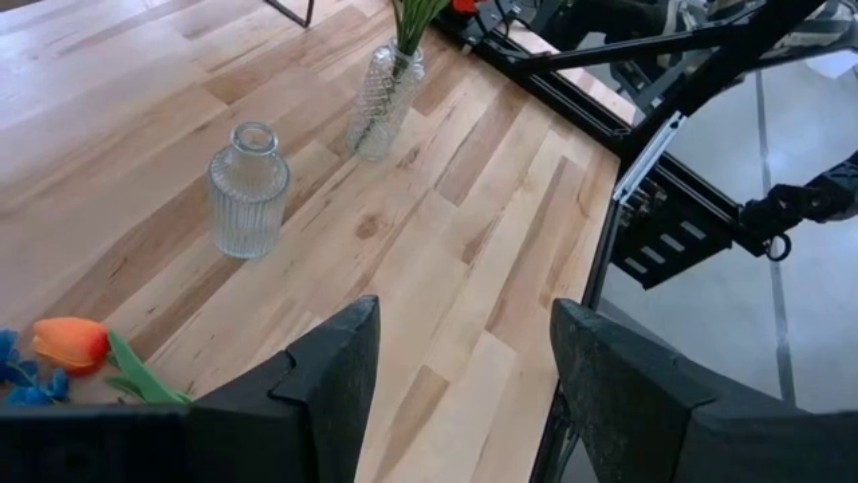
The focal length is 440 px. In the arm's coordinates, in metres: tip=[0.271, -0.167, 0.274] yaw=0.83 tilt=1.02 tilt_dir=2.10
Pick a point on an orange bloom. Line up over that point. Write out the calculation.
Orange bloom: at (67, 341)
Going straight down, the gripper lands at: (282, 465)
Error right in the image ≈ -0.153 m
Error up in the image ≈ 0.061 m
Image right, in the arm's axes = (cos(yaw), sin(yaw)) = (cos(0.83), sin(0.83)) = (0.675, 0.738)
Image up, in the arm's axes = (-sin(yaw), cos(yaw)) = (-0.738, 0.675)
Move = error right × image right + error up × image up = -0.153 × (0.675, 0.738) + 0.061 × (-0.738, 0.675) = (-0.148, -0.072) m
New position = tip + move = (0.271, -0.167) + (-0.148, -0.072) = (0.123, -0.239) m
Distance to move = √((-0.148)² + (-0.072)²) = 0.165 m
Lined up to begin with (within 0.02 m)? 0.165 ≥ 0.02, so no
